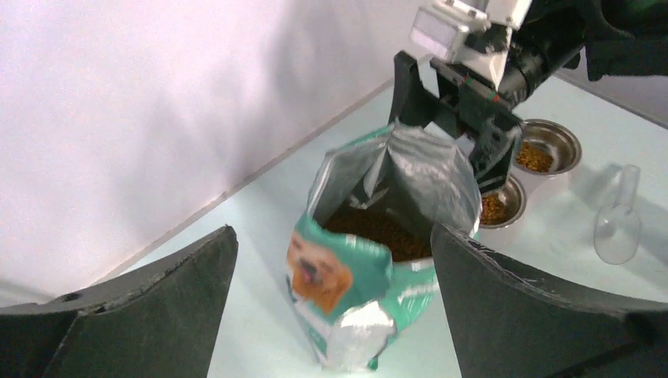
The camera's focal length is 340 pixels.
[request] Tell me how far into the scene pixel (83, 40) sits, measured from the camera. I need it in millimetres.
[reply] 430 millimeters.
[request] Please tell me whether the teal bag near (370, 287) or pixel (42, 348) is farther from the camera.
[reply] The teal bag near (370, 287).
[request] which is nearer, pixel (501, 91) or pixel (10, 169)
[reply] Pixel (501, 91).
